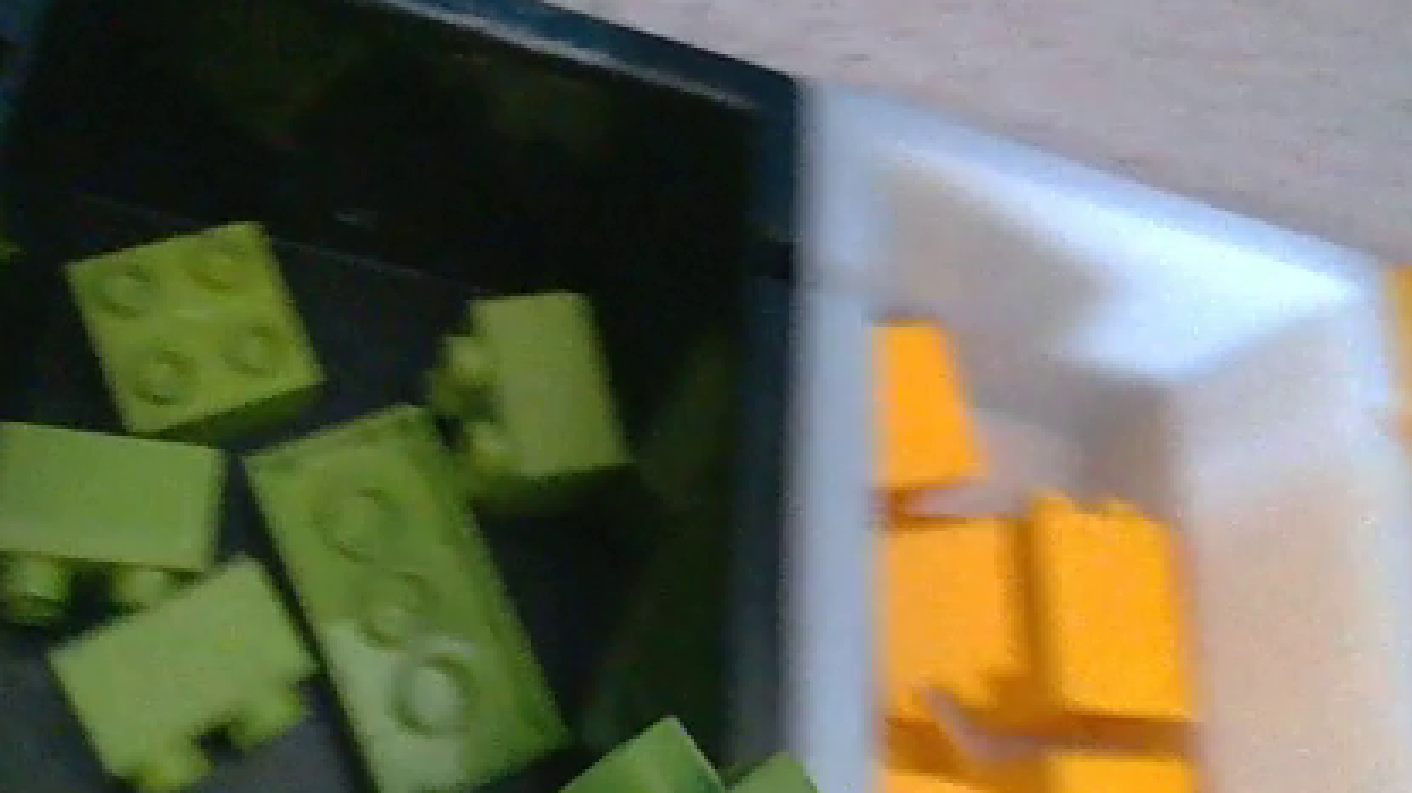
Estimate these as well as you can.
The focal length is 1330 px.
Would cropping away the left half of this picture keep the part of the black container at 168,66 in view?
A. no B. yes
A
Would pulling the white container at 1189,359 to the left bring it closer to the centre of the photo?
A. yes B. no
A
